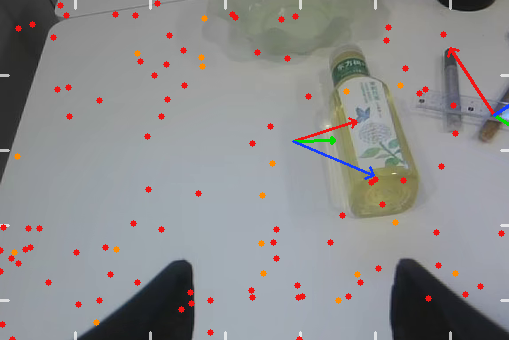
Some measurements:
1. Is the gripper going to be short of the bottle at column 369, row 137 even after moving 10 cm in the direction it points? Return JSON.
{"value": true}
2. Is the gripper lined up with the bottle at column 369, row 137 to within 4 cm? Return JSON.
{"value": false}
